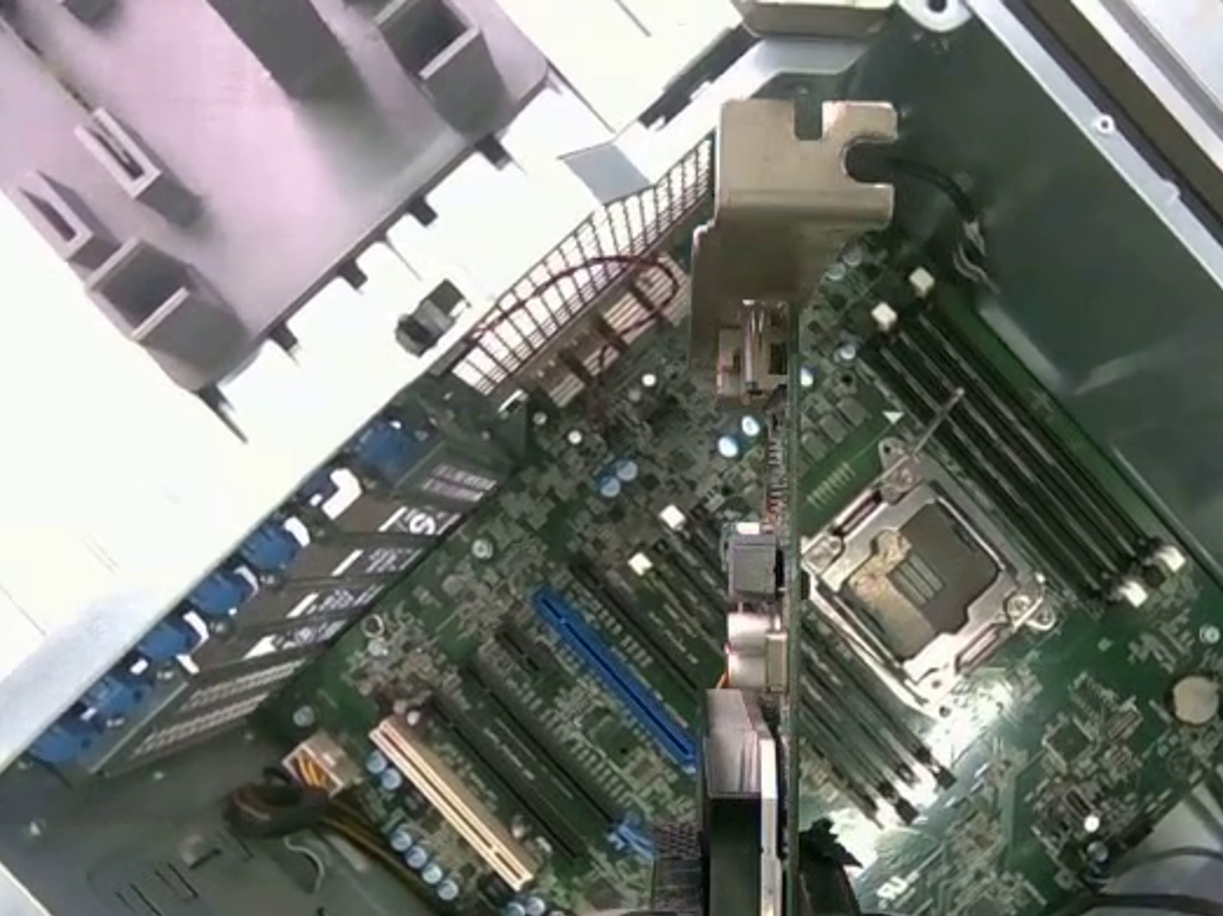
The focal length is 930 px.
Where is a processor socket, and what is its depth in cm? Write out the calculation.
Pixel: (926, 586)
Edge pixels: (851, 507), (987, 653)
Apparent size = √((987 − 851)² + (653 − 507)²) = 200 px
True size ≈ 8.1 cm
Distance from the camera = focal length × true size ÷ apparent size = 930 × 8.1 ÷ 200 = 37.7 cm
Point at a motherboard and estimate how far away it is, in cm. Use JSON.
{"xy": [1025, 668], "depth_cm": 37.6}
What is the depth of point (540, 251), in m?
0.223
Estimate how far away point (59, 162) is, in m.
0.378
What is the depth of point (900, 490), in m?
0.370
